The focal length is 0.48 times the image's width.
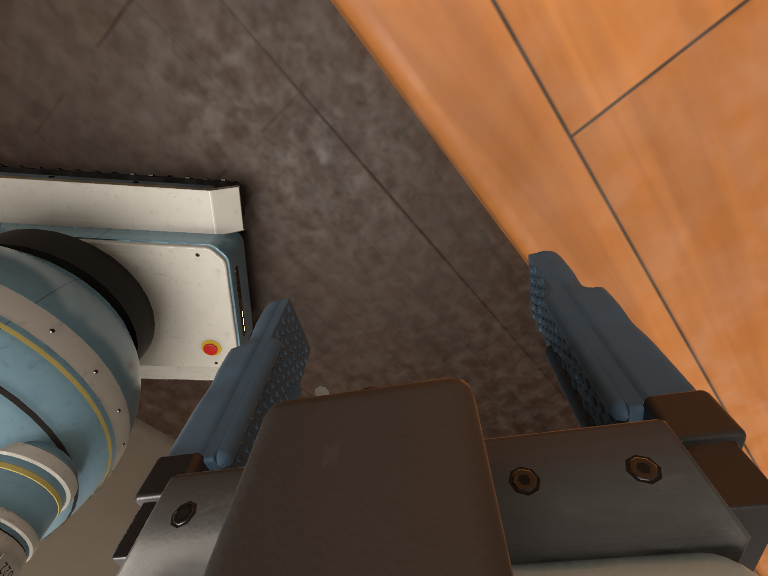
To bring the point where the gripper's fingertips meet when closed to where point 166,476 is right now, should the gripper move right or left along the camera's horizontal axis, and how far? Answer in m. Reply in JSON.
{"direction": "left", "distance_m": 0.062}

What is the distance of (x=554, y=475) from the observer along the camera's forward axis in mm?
61

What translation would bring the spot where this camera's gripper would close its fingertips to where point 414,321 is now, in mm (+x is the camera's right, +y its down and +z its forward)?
(83, 96, 1023)

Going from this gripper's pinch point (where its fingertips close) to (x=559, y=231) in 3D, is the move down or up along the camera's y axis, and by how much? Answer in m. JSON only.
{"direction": "up", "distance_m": 0.038}

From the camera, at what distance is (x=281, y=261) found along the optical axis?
1.06m

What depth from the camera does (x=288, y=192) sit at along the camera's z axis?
96.9 centimetres

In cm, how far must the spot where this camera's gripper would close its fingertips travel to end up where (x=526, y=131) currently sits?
10.4

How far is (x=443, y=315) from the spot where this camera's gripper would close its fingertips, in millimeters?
1035

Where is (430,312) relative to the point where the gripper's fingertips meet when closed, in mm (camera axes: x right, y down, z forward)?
(131, 68, 1010)

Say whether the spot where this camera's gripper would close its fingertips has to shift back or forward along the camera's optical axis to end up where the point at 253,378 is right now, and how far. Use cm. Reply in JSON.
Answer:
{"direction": "back", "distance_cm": 4.0}

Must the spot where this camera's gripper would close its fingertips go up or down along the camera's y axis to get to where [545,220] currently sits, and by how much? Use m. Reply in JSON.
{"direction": "up", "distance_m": 0.044}

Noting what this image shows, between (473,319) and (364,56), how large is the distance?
2.520 feet

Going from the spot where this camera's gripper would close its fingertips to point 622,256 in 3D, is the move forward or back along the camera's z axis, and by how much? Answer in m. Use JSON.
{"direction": "forward", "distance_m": 0.062}

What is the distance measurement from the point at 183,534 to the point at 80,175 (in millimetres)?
1137

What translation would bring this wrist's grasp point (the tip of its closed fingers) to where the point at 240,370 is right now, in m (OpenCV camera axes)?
(-0.056, 0.019, -0.037)

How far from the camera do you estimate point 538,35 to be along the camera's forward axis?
0.540 ft

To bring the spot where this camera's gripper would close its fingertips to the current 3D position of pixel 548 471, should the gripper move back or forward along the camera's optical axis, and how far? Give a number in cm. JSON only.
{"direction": "back", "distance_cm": 9.6}

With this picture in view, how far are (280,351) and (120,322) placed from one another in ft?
2.40

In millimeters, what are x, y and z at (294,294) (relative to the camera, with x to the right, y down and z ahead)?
(-260, 19, 1114)

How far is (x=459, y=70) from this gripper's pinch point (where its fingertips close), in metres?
0.11
